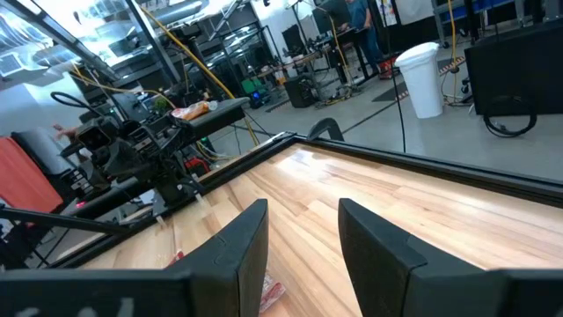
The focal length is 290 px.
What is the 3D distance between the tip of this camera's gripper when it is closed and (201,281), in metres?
0.075

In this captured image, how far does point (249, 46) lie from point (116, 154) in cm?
500.4

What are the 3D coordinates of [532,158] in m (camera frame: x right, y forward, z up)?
(1.355, 1.506, 0.008)

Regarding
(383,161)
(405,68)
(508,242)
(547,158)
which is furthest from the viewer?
(405,68)

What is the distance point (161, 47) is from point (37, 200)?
13.515ft

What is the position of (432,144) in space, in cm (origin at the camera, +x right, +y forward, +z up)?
(112.4, 208.0, 11.4)

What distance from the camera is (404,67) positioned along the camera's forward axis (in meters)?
2.434

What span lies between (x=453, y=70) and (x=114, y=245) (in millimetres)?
3205

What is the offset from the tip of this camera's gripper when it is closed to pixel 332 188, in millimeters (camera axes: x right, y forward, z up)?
(85, 397, -32)

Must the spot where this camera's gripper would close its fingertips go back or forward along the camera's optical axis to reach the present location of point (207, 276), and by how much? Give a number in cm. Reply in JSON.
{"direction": "back", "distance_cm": 6.9}

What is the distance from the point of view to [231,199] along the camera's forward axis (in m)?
0.650

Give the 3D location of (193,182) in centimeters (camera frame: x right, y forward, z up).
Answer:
(-22.2, 74.1, -5.8)

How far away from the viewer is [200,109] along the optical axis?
1.147 meters

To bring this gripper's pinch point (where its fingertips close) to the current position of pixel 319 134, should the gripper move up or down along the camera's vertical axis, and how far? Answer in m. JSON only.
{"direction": "up", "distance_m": 0.086}

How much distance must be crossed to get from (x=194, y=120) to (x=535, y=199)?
977 mm

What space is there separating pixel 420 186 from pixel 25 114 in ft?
18.791

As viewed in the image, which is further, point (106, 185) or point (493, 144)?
point (493, 144)

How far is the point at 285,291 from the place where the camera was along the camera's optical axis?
13.46 inches

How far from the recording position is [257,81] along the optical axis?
524.1 centimetres

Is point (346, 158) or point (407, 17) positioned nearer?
point (346, 158)

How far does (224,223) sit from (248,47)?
503.8 cm

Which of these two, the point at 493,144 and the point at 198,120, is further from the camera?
the point at 493,144

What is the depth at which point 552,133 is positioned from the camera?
5.305ft

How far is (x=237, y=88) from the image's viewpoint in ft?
16.887

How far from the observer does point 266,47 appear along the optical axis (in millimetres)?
5129

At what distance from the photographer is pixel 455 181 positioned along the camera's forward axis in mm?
389

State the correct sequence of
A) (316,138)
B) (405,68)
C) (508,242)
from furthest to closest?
(405,68)
(316,138)
(508,242)
